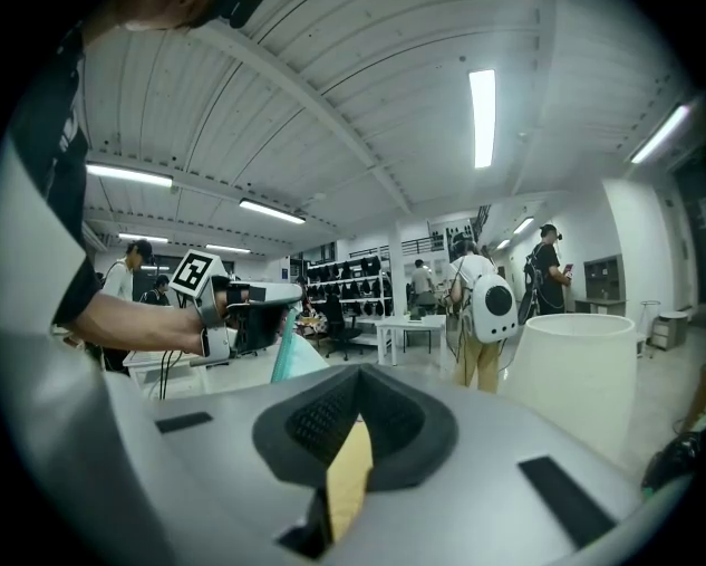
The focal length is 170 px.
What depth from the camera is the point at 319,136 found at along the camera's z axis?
157.4cm

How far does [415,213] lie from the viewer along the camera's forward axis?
3.225 m

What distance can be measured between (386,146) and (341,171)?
2.505 feet

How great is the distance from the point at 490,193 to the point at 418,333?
10.758 feet

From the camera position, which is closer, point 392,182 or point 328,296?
point 392,182

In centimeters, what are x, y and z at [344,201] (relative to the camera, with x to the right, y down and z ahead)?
(-18.1, -159.5, 309.8)

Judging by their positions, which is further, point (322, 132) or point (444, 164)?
point (444, 164)

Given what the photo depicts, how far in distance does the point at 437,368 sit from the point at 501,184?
3.396m

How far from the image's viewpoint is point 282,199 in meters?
2.814

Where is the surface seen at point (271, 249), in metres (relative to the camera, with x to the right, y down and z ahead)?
(-2.445, -0.996, 4.736)

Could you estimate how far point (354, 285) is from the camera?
335.9cm

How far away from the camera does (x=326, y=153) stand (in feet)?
6.086

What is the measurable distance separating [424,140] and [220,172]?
110.55 inches

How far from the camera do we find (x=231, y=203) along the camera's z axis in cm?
261.7

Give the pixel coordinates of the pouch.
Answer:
(288, 349)

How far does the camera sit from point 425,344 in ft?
10.206

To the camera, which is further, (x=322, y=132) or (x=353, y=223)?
(x=353, y=223)

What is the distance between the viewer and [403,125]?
141.1 centimetres
